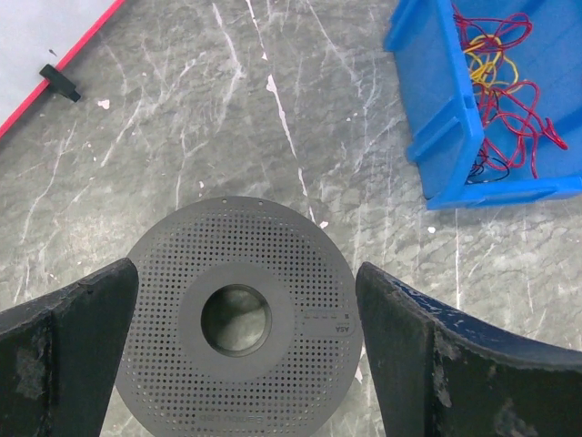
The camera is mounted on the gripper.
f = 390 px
What distance separates pixel [262, 279] from the camera?
Answer: 310 mm.
What distance separates pixel [191, 394] from the camera?
Answer: 281 mm.
What distance separates pixel [503, 20] from the camera?
Answer: 437 mm.
What distance separates pixel [85, 386] from the camera?
Answer: 101 mm.
What distance separates pixel [459, 346] from the camera?
Answer: 75 mm.
What distance separates pixel [16, 106] from the camera?
Answer: 347 mm.
In three-dimensional space, how far apart are pixel [16, 106] and pixel [85, 386]?
Answer: 351 mm.
the depth at pixel [317, 122]?
Answer: 426 mm.
